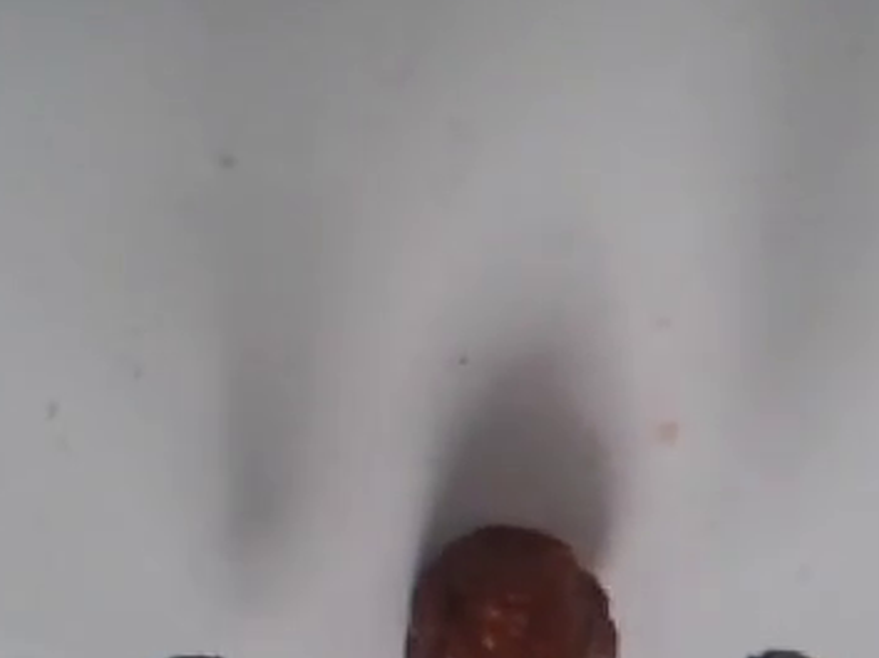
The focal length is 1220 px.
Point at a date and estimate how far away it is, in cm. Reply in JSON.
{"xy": [507, 639], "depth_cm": 12.3}
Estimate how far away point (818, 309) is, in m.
0.142
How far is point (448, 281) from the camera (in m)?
0.137
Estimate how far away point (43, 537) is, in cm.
13.6
